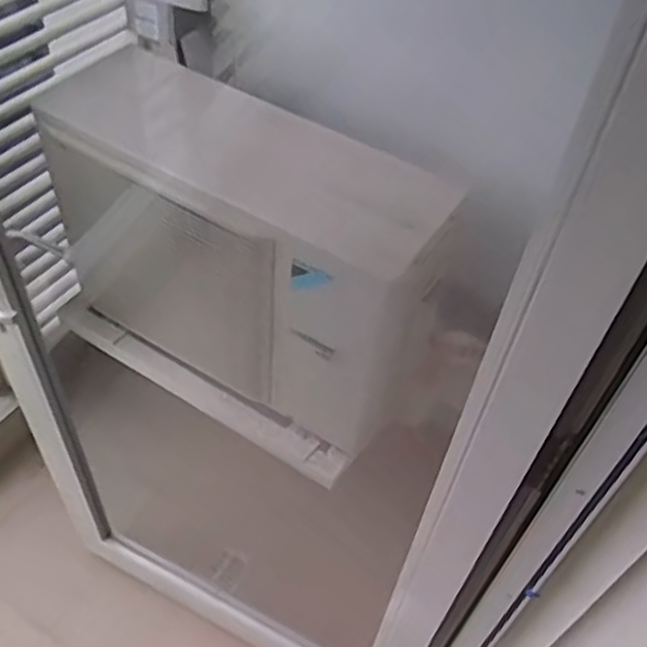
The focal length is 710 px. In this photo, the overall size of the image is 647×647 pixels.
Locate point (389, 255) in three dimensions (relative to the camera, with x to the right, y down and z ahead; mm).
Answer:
(110, -113, 1193)

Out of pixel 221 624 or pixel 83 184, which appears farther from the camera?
pixel 221 624

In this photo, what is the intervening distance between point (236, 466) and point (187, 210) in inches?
32.12

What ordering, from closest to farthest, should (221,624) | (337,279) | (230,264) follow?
1. (337,279)
2. (230,264)
3. (221,624)

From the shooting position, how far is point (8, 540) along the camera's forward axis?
1.766 meters

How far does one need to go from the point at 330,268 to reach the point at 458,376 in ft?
2.036

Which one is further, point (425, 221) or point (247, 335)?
point (247, 335)

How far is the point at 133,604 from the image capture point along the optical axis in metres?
1.724

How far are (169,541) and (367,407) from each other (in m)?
0.821

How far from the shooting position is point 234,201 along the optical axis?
1227mm

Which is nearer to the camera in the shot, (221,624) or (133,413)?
(221,624)

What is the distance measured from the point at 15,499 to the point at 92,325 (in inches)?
18.88

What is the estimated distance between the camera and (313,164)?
125.0 centimetres

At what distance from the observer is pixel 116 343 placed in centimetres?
178.0

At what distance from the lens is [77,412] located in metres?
1.864

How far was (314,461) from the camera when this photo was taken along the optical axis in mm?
1592

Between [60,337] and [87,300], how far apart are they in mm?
127

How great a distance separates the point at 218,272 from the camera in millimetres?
1397

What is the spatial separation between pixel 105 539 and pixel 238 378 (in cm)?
48.1

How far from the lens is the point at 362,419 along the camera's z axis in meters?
1.447

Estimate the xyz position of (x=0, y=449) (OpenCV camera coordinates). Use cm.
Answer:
(-83.2, 32.4, 184.9)

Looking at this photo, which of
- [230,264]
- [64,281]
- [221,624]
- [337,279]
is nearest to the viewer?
[337,279]

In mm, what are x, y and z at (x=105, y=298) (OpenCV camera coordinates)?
(-525, -60, 1725)
